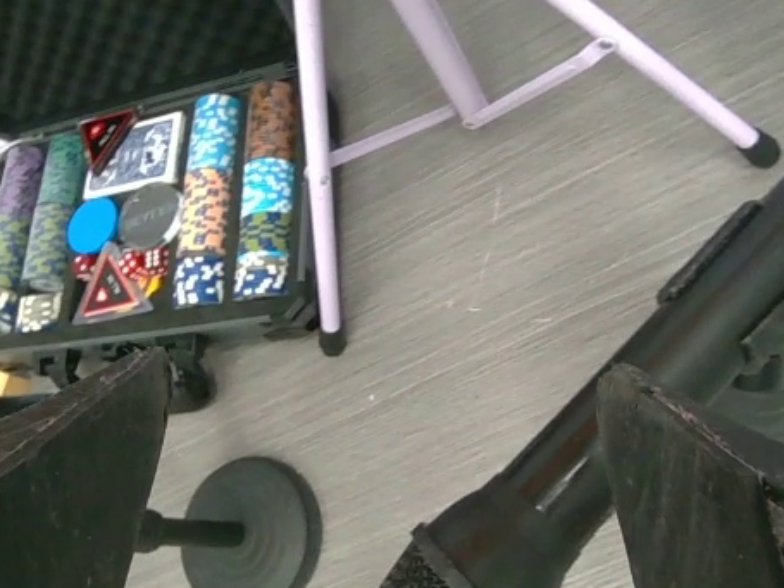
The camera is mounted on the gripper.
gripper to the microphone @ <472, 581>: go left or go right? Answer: right
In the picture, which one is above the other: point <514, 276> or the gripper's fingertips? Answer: point <514, 276>
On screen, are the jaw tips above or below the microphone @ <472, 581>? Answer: above
